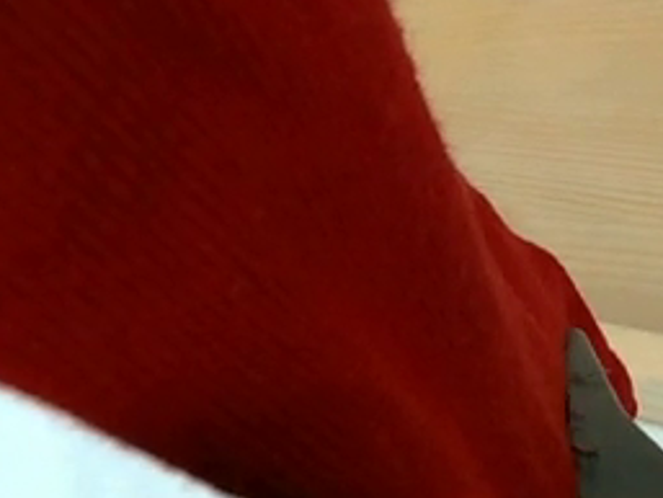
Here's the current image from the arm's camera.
Operator: What distance is the red sock located at (86, 70) from the camera at?
Robot: Approximately 2.4 inches.
Operator: Tell me how far it is between pixel (344, 138) and the red sock located at (86, 70).
Robot: Approximately 0.7 inches.
Operator: What depth would a depth sensor at the camera report for pixel (217, 354)?
Robot: Approximately 2.6 inches.
Operator: What's the camera depth reading for pixel (202, 65)?
Robot: Approximately 2.5 inches.
Operator: What's the distance to pixel (267, 254) from the camera position?
Robot: Approximately 2.6 inches.
Operator: Work out how far pixel (344, 138) is from the camera's viewpoint.
Robot: Approximately 2.8 inches.
Operator: Guess how far pixel (202, 11) is from the lens.
Robot: Approximately 2.5 inches.
